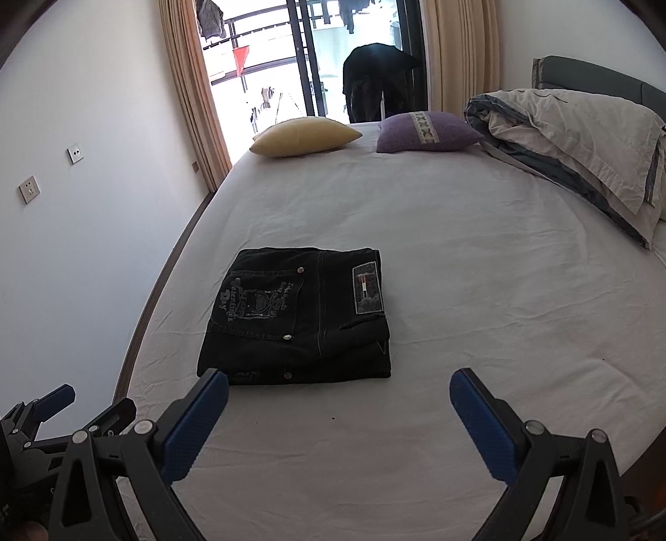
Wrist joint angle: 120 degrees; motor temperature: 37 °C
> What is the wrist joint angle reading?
The wrist joint angle is 120 degrees.
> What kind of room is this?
A bedroom
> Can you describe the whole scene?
A folded dark garment lies on a bed with a pale sheet, with two cushions and a bunched-up duvet beyond it. Curtains frame a glass door at the back, where clothes are hanging in the daylight. Gripper jaws with blue pads reach in from the bottom of the view.
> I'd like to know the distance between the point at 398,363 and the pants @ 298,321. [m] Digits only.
0.176
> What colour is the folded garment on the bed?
Black
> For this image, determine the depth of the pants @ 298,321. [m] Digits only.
0.427
